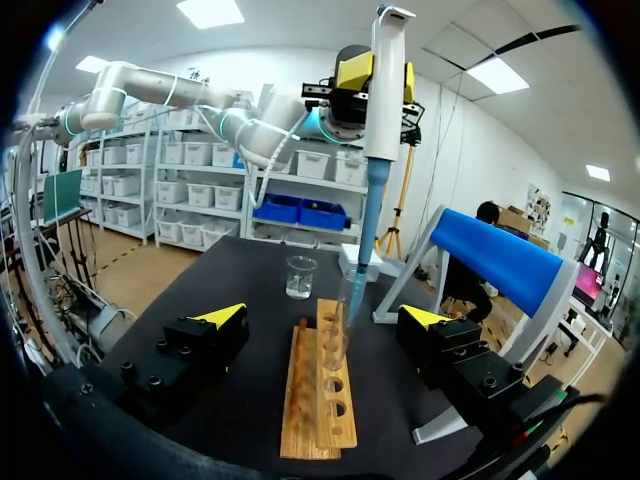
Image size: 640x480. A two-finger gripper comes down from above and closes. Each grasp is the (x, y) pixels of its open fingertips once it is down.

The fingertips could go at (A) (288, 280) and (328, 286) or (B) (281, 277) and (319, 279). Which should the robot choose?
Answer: B

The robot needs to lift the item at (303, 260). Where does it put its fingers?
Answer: [[281, 271], [318, 276]]

